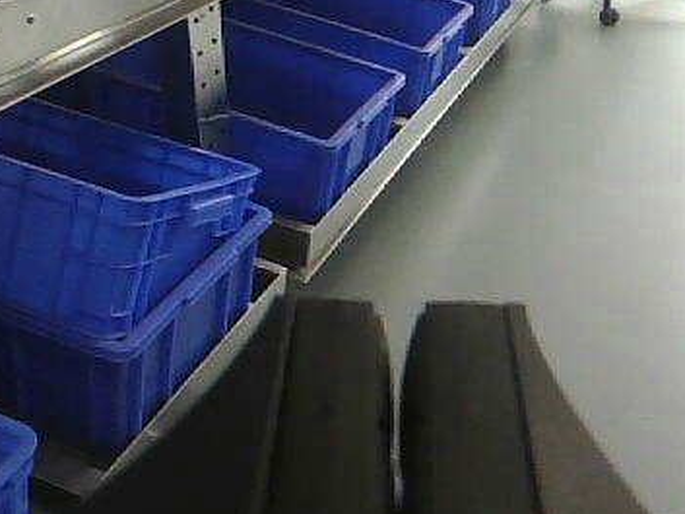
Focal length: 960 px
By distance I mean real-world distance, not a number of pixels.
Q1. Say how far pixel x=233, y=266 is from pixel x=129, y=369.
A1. 0.23 m

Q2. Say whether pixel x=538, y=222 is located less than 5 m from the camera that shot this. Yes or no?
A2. yes

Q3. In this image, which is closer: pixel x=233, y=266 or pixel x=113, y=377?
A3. pixel x=113, y=377

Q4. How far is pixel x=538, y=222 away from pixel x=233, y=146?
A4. 0.74 m

